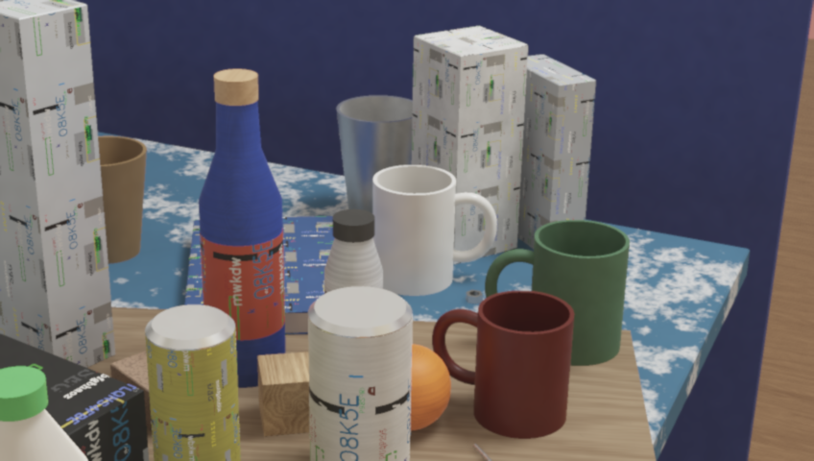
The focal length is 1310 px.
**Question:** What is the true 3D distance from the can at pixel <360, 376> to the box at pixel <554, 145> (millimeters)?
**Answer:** 406 millimetres

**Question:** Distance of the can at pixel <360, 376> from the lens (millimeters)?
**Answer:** 808 millimetres

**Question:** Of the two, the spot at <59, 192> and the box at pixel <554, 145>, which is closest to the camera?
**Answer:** the spot at <59, 192>

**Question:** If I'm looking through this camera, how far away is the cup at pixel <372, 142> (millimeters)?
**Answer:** 1203 millimetres

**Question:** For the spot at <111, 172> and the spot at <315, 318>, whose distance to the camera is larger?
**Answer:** the spot at <111, 172>

